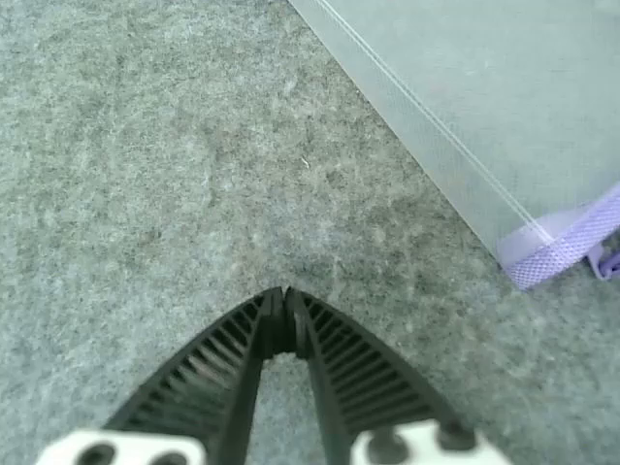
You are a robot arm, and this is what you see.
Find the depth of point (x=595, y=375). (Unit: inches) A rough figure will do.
I'd estimate 6 in.

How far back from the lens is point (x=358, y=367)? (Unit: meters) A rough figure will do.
Around 0.10 m.

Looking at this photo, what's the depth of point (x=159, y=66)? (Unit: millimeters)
Approximately 190 mm.

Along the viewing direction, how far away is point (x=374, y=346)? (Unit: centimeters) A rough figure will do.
Point (x=374, y=346) sits about 10 cm away.

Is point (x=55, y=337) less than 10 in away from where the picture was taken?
Yep

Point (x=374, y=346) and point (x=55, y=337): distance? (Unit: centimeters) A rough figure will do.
12 cm or so.

